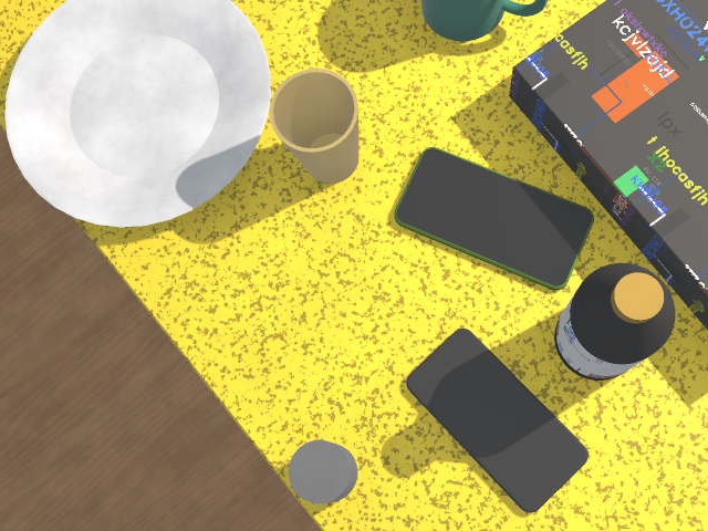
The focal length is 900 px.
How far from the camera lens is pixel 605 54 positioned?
708 mm

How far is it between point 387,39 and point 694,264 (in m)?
0.33

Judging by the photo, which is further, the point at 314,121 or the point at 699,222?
the point at 314,121

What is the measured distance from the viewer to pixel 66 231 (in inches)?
67.20

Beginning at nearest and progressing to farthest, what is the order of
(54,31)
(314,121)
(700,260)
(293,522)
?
(700,260), (314,121), (54,31), (293,522)

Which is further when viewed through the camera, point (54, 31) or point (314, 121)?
point (54, 31)

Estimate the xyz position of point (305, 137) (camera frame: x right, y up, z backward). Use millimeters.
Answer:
(-41, 108, -759)

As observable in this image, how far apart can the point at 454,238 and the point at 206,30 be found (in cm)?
29.4

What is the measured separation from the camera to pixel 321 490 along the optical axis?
2.147ft

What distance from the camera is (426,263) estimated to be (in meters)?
0.74

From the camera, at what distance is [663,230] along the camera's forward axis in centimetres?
67.0

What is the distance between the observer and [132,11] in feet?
2.68

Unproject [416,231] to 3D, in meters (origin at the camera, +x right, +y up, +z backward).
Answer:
(0.052, 0.028, -0.744)

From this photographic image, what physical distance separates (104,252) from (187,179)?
9.6cm

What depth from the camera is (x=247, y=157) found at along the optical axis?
75.7cm

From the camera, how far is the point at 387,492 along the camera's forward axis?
2.306 ft

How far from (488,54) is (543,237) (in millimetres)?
173

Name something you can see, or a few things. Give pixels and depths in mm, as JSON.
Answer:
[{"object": "cylinder", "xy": [322, 471], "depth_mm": 658}, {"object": "plate", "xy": [137, 106], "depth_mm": 801}, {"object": "phone", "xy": [495, 218], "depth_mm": 737}]
